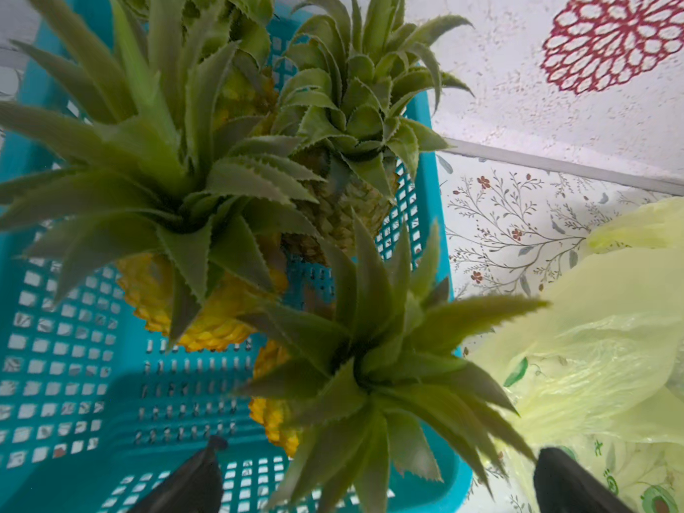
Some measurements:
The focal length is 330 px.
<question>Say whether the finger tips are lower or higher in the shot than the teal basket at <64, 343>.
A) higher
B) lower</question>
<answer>B</answer>
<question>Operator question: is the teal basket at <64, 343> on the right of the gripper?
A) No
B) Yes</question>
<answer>A</answer>
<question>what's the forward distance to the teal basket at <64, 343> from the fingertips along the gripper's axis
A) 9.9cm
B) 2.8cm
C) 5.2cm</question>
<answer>A</answer>
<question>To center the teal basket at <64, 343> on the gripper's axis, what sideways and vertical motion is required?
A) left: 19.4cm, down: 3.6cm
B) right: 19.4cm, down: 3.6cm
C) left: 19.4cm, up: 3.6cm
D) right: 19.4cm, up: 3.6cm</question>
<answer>A</answer>
